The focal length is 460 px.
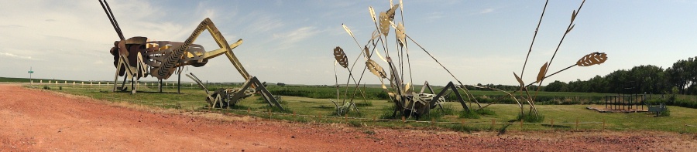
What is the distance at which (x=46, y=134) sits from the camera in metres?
9.85

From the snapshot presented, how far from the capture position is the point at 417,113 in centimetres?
1434

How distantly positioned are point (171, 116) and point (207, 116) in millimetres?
1166

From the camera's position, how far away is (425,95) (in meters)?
14.9

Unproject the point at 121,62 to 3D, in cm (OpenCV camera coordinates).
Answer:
(-1548, -95, 3139)

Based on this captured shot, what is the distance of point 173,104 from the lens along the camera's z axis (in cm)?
2133

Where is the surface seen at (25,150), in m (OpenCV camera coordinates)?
(-5.71, 1.32, 8.13)

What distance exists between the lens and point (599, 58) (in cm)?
1296

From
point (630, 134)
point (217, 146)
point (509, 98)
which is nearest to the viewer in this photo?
point (217, 146)

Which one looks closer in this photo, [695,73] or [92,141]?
[92,141]

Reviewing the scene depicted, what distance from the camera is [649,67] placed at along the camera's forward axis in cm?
5409

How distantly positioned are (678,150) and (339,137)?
7.05m

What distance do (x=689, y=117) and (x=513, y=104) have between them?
9.95 m

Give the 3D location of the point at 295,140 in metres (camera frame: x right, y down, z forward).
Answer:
(-1.17, 1.43, 10.10)

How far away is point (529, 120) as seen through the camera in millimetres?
13953

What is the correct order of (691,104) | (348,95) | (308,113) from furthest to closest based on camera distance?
(348,95), (691,104), (308,113)

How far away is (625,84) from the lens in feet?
159

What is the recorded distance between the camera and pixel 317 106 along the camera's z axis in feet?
72.8

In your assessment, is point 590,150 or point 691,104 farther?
point 691,104

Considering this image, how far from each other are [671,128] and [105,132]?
47.8 ft

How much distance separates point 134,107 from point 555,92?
56428mm

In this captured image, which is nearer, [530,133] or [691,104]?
[530,133]

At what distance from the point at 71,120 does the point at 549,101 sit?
82.2 ft
